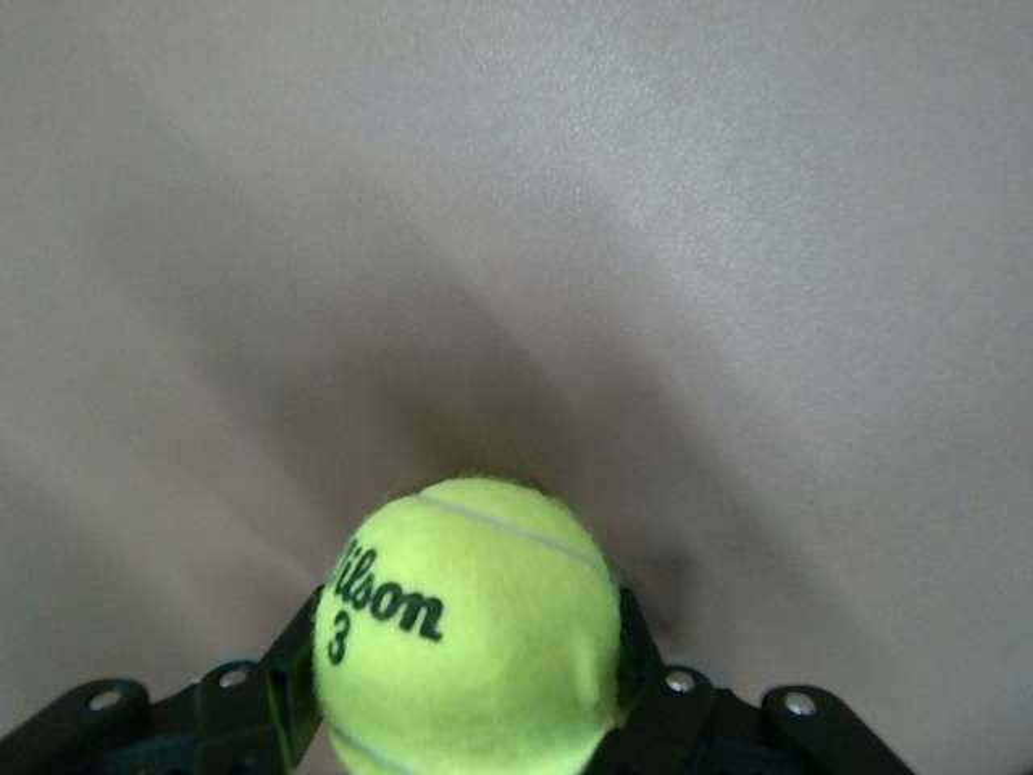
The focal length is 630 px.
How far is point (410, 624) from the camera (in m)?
0.117
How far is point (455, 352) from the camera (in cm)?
15.3
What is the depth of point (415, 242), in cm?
14.9
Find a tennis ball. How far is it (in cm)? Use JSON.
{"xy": [468, 630], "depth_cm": 11.6}
